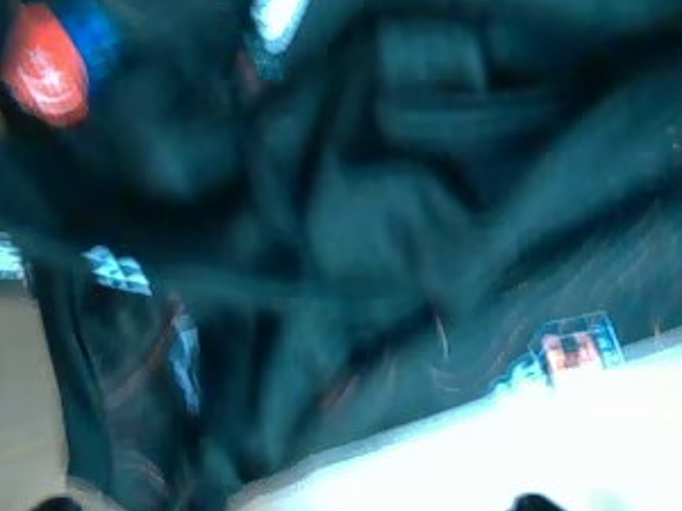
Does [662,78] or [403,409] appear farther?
[403,409]

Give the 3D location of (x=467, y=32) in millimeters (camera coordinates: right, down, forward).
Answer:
(37, -66, 224)

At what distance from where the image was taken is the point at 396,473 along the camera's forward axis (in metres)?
0.308

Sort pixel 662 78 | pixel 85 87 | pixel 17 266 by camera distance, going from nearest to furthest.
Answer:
pixel 85 87
pixel 662 78
pixel 17 266

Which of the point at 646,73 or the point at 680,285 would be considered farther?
the point at 680,285

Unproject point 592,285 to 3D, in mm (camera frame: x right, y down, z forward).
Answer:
(87, 10, 263)

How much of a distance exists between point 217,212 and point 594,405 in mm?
172

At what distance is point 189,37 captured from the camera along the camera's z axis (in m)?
0.213

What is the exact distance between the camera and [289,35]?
21.9cm

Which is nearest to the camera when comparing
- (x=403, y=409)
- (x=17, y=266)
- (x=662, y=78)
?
(x=662, y=78)

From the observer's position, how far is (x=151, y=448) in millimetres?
285

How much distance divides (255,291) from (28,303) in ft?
0.304

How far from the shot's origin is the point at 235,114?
8.82 inches

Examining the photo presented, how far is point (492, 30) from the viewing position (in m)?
0.226

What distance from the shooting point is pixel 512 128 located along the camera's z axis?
22.8cm

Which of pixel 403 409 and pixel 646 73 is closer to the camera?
pixel 646 73

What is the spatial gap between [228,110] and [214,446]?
4.69 inches

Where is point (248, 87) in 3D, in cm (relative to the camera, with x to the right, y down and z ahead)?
(-2.8, -5.1, 22.3)

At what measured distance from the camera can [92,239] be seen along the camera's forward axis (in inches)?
8.81

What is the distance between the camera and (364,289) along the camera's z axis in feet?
0.803

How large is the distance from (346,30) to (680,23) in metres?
0.103

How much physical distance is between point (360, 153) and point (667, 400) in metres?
0.168
